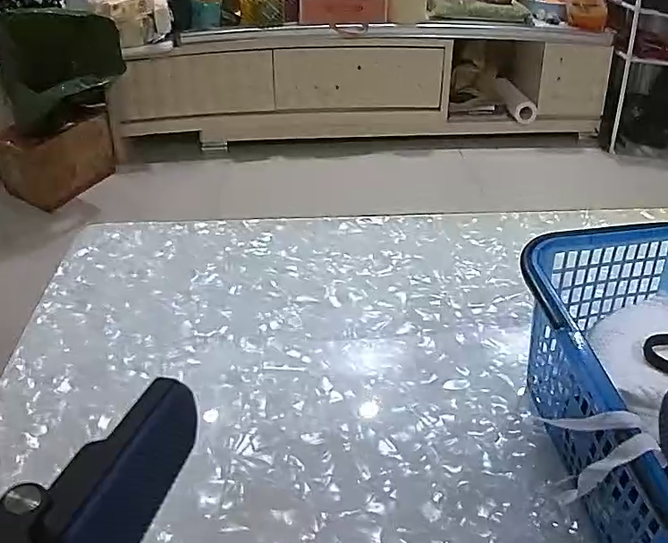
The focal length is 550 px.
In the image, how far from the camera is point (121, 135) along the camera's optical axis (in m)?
1.700

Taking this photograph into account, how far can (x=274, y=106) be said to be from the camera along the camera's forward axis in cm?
167.6

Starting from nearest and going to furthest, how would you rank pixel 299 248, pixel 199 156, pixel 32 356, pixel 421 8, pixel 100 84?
pixel 32 356
pixel 299 248
pixel 100 84
pixel 421 8
pixel 199 156

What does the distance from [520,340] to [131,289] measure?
395 mm

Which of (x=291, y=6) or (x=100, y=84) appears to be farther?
(x=291, y=6)

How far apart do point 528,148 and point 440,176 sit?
1.274 ft

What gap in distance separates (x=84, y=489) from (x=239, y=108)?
1.705 m

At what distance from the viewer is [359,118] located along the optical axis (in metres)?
1.716

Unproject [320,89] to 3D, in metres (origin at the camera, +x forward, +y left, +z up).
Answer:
(1.649, 0.051, 0.563)

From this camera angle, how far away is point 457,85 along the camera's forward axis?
5.954 ft

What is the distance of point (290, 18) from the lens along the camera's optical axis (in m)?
1.532

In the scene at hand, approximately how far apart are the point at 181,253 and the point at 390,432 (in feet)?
1.060

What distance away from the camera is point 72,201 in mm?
1554

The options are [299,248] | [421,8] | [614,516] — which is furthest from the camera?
[421,8]

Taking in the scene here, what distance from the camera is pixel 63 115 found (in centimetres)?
148.1

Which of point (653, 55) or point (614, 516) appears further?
point (653, 55)

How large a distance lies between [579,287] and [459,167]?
131.8 cm

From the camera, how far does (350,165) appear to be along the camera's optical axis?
1679 millimetres

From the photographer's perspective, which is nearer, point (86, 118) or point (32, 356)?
point (32, 356)

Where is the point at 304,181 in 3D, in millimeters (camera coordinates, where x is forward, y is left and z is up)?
(1605, 89, 264)

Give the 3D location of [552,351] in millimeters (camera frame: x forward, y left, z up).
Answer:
(351, -147, -57)

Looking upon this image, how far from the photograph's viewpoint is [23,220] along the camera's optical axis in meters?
1.485

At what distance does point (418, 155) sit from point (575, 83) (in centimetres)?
61.2
